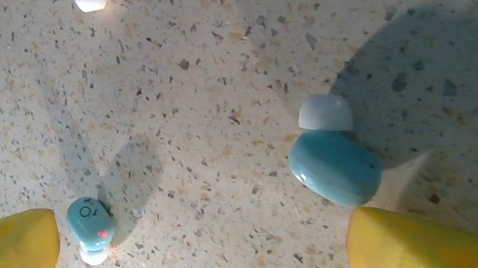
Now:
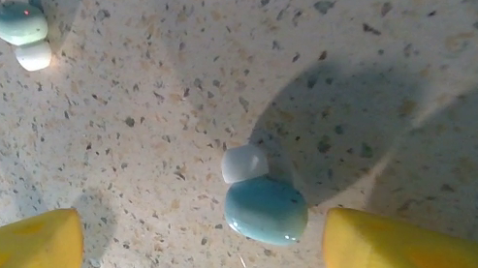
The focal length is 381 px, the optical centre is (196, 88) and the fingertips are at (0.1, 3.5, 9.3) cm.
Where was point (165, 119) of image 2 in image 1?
[222, 61]
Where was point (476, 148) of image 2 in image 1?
out of view
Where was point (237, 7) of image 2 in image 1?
out of view
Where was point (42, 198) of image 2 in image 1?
[87, 147]
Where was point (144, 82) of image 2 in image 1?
[203, 22]
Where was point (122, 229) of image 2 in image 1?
[168, 178]
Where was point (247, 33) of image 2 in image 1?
out of view
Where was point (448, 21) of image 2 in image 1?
out of view
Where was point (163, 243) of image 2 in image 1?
[210, 192]
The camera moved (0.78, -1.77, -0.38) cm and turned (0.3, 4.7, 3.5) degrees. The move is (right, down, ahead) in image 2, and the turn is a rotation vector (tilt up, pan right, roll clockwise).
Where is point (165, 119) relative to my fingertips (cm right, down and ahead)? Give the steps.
Same point in image 1: (222, 61)
Lens distortion: small
Without the rotation = (222, 61) rotated by (-0.3, -4.7, -3.5) degrees = (189, 62)
Shift in y = 62 - 119 = -57 px
Pixels from centre = 62 - 88 = -26 px
Depth = (focal length * move down - pixels from centre * move ahead) / shift = (381 * (-1.77) - (-26) * (-0.38)) / (-57) = (-674.37 - 9.88) / (-57) = -684.25 / (-57) = 12.0 cm
Right of the camera = (x - centre x) * depth / focal length = (165 - 196) * 12.0 / 381 = -1.0 cm
Down from the camera = (y - centre y) * depth / focal length = (119 - 88) * 12.0 / 381 = 1.0 cm
From the fingertips = (right, down, depth) - fingertips = (-1.0, 1.0, 12.0) - (0.1, 3.5, 9.3) = (-1.1, -2.5, 2.7) cm
Would the fingertips close on that exact spot? no
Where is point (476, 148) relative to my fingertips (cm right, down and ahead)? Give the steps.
Same point in image 1: out of view, so can't triangulate
Estimated depth ~ 7.9 cm
Right of the camera = (x - centre x) * depth / focal length = (476 - 196) * 7.9 / 381 = 5.8 cm
Down from the camera = (y - centre y) * depth / focal length = (148 - 88) * 7.9 / 381 = 1.2 cm
From the fingertips = (right, down, depth) - fingertips = (5.8, 1.2, 7.9) - (0.1, 3.5, 9.3) = (5.7, -2.3, -1.4) cm
Would the fingertips close on that exact spot? no
